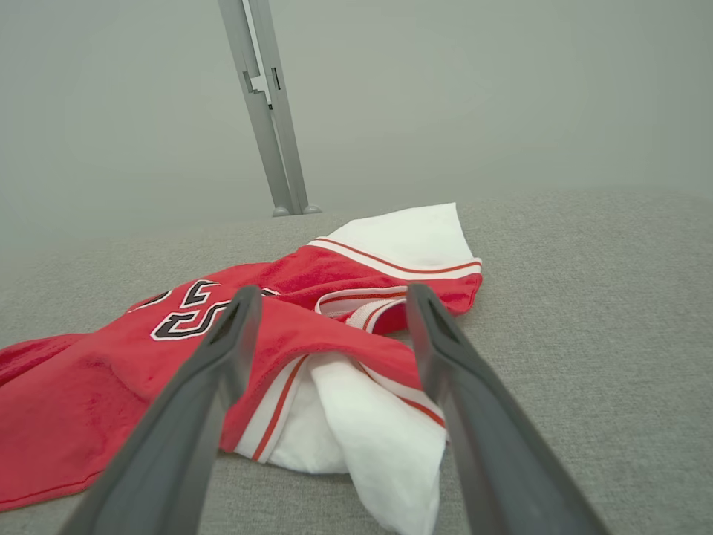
* **the metal frame post at (260,105) depth:** 65.4 cm
* **the garment at (90,386) z distance from camera:** 21.3 cm
* **point (170,459) distance to camera:** 5.9 cm
* **more remote of point (452,137) and point (54,212):** point (54,212)
